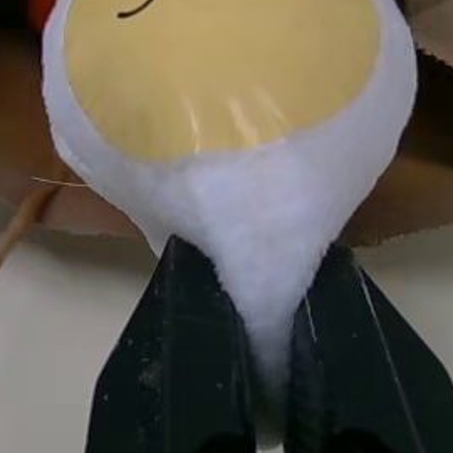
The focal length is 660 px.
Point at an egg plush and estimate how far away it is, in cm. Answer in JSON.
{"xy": [232, 61], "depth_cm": 8.8}
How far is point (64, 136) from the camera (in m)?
0.108
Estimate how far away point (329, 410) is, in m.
0.062
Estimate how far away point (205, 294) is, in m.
0.073
